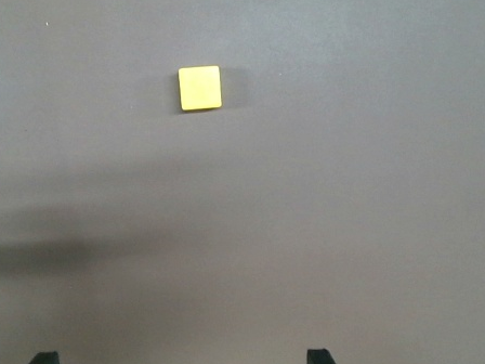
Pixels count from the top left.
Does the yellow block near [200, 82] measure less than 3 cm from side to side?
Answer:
no
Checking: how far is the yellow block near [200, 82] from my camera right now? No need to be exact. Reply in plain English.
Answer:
52 cm, roughly.
